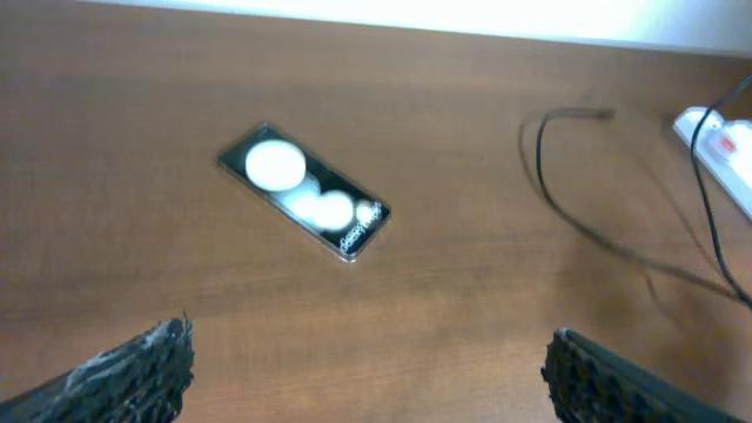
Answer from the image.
* **required lateral move for the phone located at (341, 213):** left
* **TCP to the phone located at (341, 213) along tool axis:** 25.0 cm
